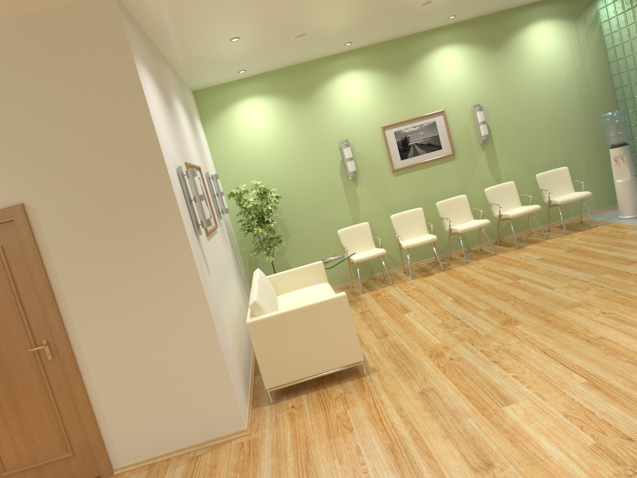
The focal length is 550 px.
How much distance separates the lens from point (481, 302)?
5862mm

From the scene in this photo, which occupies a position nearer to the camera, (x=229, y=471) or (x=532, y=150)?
(x=229, y=471)

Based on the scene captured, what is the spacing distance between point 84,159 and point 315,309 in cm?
212

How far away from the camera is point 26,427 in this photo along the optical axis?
4.07 metres

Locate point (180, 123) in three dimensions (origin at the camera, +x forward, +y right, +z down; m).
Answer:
(5.50, -1.37, -1.15)

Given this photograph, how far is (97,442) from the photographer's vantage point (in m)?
4.10

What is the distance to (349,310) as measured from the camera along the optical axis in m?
4.64

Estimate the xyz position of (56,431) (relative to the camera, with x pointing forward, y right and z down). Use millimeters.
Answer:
(4099, -1948, 1430)

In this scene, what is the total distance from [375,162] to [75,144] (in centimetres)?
506

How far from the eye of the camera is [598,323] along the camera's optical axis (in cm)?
449

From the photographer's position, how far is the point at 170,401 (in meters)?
4.15

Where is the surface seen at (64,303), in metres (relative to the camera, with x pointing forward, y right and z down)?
(4.00, -1.84, 0.47)

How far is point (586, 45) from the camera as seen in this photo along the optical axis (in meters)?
8.36

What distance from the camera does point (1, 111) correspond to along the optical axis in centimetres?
384

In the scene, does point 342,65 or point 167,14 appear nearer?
point 167,14

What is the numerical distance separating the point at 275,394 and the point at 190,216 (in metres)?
1.74

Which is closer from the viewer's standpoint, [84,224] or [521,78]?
[84,224]

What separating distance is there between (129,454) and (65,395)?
0.65 meters

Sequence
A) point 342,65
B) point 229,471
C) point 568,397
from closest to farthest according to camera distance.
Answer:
1. point 568,397
2. point 229,471
3. point 342,65

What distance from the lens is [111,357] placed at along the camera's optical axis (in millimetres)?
4072

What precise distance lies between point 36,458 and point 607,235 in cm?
681

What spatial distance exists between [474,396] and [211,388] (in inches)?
75.5

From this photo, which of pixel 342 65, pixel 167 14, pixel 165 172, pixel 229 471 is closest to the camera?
pixel 229 471
